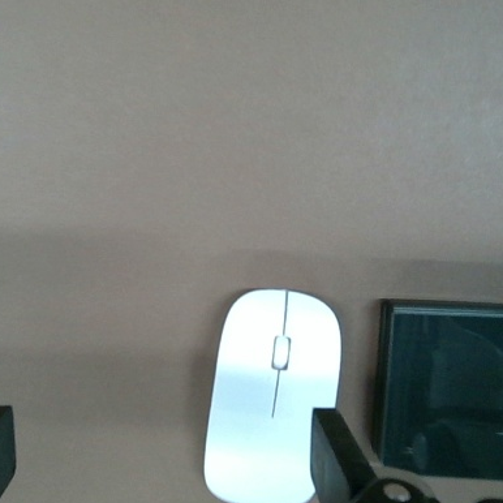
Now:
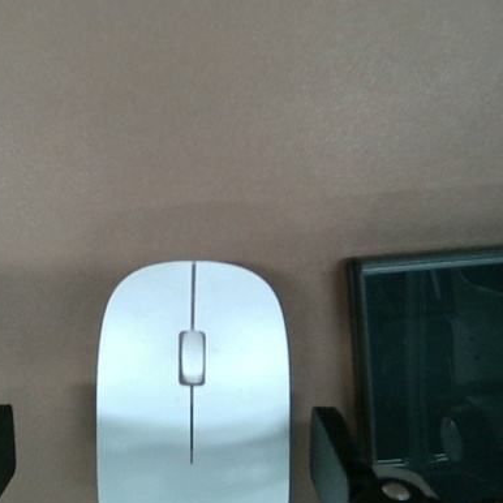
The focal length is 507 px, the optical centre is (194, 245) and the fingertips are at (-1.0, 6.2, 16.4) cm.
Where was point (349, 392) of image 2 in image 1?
[370, 393]
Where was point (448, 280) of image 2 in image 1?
[438, 322]
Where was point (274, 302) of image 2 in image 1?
[336, 325]
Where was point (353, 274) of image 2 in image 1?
[386, 311]
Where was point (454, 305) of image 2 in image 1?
[439, 341]
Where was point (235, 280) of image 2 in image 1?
[313, 307]
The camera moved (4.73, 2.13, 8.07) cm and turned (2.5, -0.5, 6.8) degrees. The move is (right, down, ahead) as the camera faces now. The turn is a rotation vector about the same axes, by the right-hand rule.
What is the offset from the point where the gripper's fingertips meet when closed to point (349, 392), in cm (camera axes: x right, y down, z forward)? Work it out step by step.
Match in image 1: (370, 393)
Lens distortion: small
Corrected for the turn = (370, 393) rotated by (-2.5, 0.5, -6.8) degrees = (395, 395)
Shift in x = 395 - 349 = 46 px
Pixels from centre = 395 - 194 = 201 px
Depth = (focal length * move right - pixels from centre * move ahead) / shift = (507 * 4.73 - 201 * 8.07) / 46 = (2398.11 - 1622.07) / 46 = 776.04 / 46 = 16.9 cm
Right of the camera = (x - centre x) * depth / focal length = (349 - 194) * 16.9 / 507 = 5.2 cm
Down from the camera = (y - centre y) * depth / focal length = (392 - 245) * 16.9 / 507 = 4.9 cm
Offset = (right, down, depth) - fingertips = (5.2, 4.9, 16.9) - (-1.0, 6.2, 16.4) = (6.2, -1.3, 0.5) cm
Between the fingers? no
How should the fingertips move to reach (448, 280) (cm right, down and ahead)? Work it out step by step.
Match in image 1: (438, 322)
Lens distortion: small
Corrected for the turn = (438, 322) rotated by (-2.5, 0.5, -6.8) degrees = (454, 315)
Shift in y = 315 - 280 = 35 px
Pixels from centre = 315 - 245 = 70 px
Depth = (focal length * move down - pixels from centre * move ahead) / shift = (507 * 2.13 - 70 * 8.07) / 35 = (1079.91 - 564.9) / 35 = 515.01 / 35 = 14.7 cm
Right of the camera = (x - centre x) * depth / focal length = (448 - 194) * 14.7 / 507 = 7.4 cm
Down from the camera = (y - centre y) * depth / focal length = (280 - 245) * 14.7 / 507 = 1.0 cm
Offset = (right, down, depth) - fingertips = (7.4, 1.0, 14.7) - (-1.0, 6.2, 16.4) = (8.4, -5.2, -1.7) cm
Between the fingers? no
